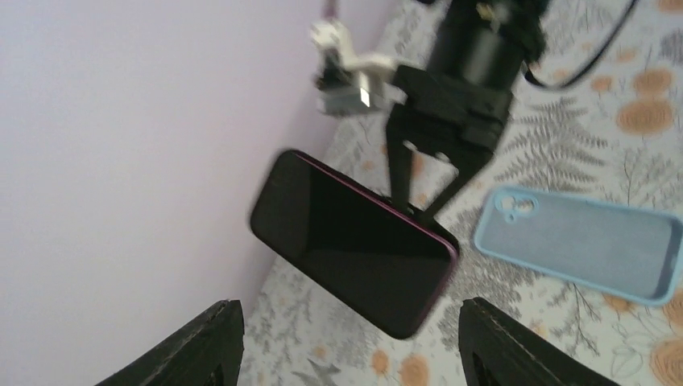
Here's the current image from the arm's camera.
If this photo were rotated 180 degrees, would the phone case at (601, 244) end up right of centre? Answer in JSON.
Answer: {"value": "no"}
Is the pixel column number of the phone case at (601, 244) higher than that of the image's centre column? Answer in JSON.
Answer: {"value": "yes"}
